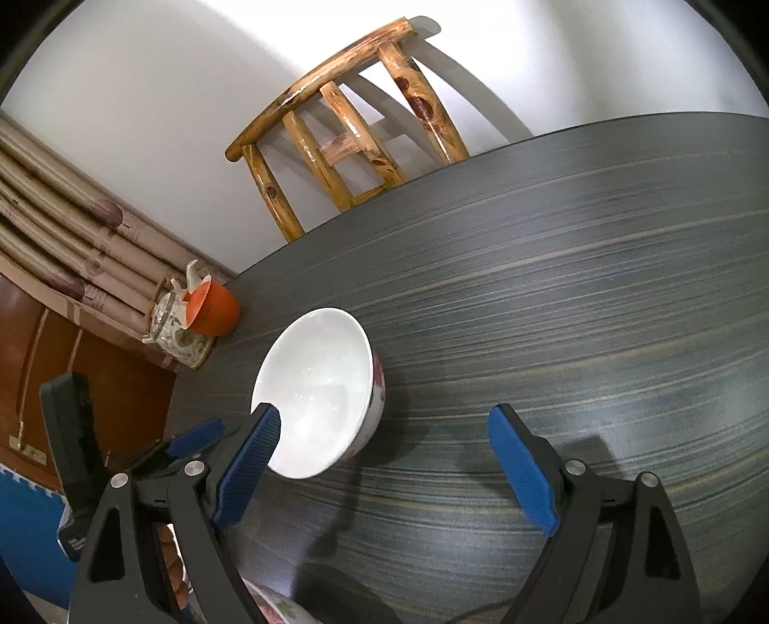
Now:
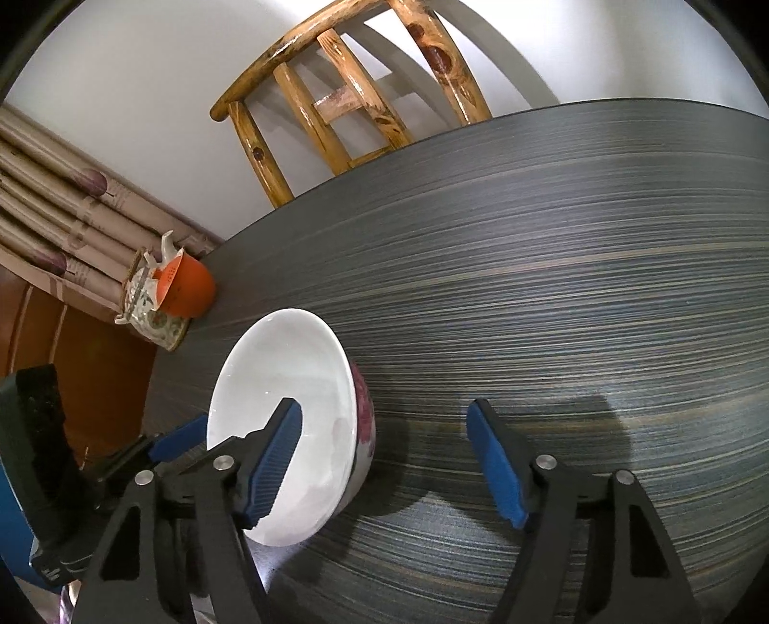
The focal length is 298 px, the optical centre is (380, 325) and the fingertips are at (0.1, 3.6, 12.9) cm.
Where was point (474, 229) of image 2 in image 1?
[468, 243]
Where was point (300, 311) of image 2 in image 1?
[333, 310]
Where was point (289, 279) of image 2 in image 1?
[308, 296]
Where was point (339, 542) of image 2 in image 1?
[355, 520]
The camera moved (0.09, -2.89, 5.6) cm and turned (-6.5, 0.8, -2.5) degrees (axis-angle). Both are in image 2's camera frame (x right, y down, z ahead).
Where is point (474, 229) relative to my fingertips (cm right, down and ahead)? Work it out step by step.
In image 1: (468, 243)
Lens distortion: too large to triangulate
Estimated depth: about 15.8 cm
Right of the camera: about 5.4 cm
Down from the camera: about -5.5 cm
Offset = (right, down, depth) - fingertips = (5.4, -5.5, 15.8) - (0.1, 3.6, 12.9) = (5.3, -9.1, 2.9) cm
Would the fingertips close on that exact spot? no
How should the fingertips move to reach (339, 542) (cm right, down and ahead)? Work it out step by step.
In image 1: (355, 520)
Lens distortion: too large to triangulate
Estimated depth: about 13.1 cm
Right of the camera: about -2.3 cm
Down from the camera: about 12.0 cm
Offset = (right, down, depth) - fingertips = (-2.3, 12.0, 13.1) - (0.1, 3.6, 12.9) = (-2.4, 8.4, 0.2) cm
Would the fingertips close on that exact spot? no
